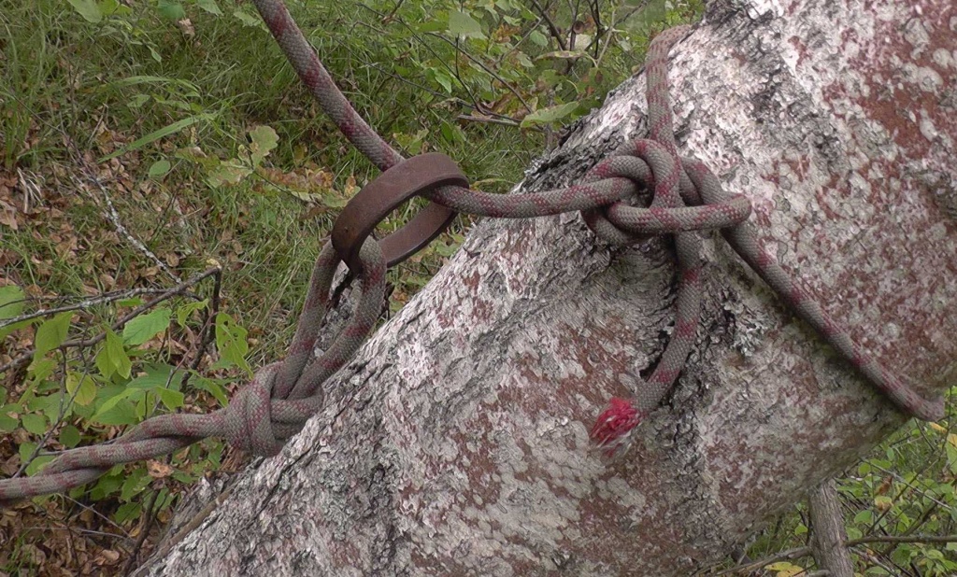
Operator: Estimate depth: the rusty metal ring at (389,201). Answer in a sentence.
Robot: The rusty metal ring at (389,201) lies at roughly 43.4 cm from the camera.
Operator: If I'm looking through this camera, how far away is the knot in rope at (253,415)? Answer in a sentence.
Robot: The knot in rope at (253,415) is at a depth of 49.9 cm.
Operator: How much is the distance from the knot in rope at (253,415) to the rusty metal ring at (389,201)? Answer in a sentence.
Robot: Going straight from the knot in rope at (253,415) to the rusty metal ring at (389,201) covers 13.2 cm.
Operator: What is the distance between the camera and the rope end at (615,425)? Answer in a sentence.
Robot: Seen from the camera, the rope end at (615,425) lies at a depth of 44.5 cm.
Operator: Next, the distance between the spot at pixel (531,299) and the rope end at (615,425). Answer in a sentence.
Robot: The 3D distance between the spot at pixel (531,299) and the rope end at (615,425) comes to 6.6 cm.
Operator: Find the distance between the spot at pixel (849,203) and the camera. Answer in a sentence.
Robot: The distance from the camera to the spot at pixel (849,203) is 43.1 cm.
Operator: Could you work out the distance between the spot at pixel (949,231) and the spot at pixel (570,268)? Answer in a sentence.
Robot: From the spot at pixel (949,231) to the spot at pixel (570,268) it is 15.0 cm.
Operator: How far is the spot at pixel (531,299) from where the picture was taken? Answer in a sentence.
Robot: In camera coordinates, the spot at pixel (531,299) has a depth of 47.0 cm.
